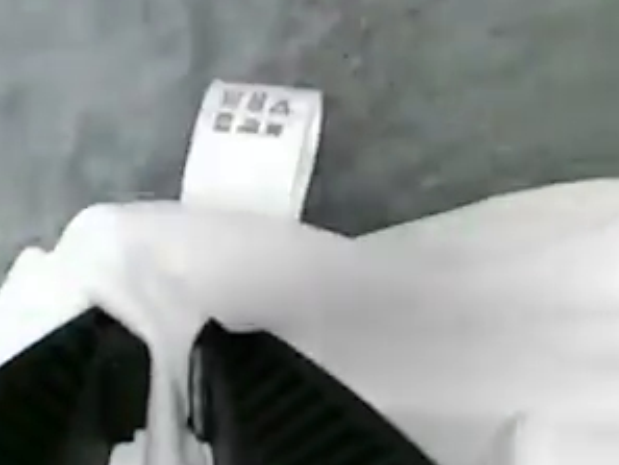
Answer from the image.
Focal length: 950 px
What's the camera's distance to the surface at (503, 322)? Use a full sentence.

Looking through the camera, the surface at (503, 322) is about 15.3 cm away.

What is the direct line distance between the surface at (451, 278) and the surface at (507, 249)? Use a full sentence.

Taking depth into account, the surface at (451, 278) and the surface at (507, 249) are 1.0 cm apart.

what's the real distance the surface at (332, 213) to the surface at (315, 86)
Use a full sentence.

The direct distance between the surface at (332, 213) and the surface at (315, 86) works out to 2.4 cm.

Distance of the surface at (451, 278) from the lens? Use a full sentence.

The estimated depth of the surface at (451, 278) from the camera is 15.1 cm.

Depth to the surface at (507, 249), please. Tell me briefly.

The depth of the surface at (507, 249) is 15.1 cm.

please estimate depth for the surface at (332, 213)
Use a full sentence.

The picture puts the surface at (332, 213) at a depth of 16.8 cm.

How far are the surface at (497, 309) and the surface at (388, 7) from each other? Use a full sentence.

The actual distance between the surface at (497, 309) and the surface at (388, 7) is close to 5.1 cm.

